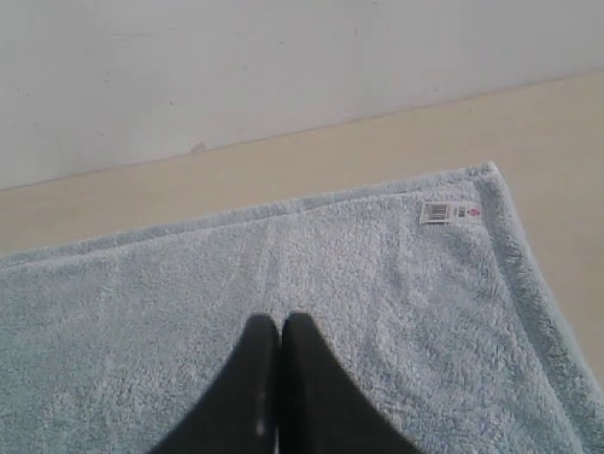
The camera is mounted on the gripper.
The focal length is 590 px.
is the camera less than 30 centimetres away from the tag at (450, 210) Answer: no
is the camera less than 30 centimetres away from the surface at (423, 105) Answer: no
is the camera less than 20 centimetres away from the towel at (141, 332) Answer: no
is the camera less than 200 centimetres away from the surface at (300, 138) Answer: yes
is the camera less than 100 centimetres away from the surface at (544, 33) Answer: yes
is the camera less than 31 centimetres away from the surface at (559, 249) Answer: no
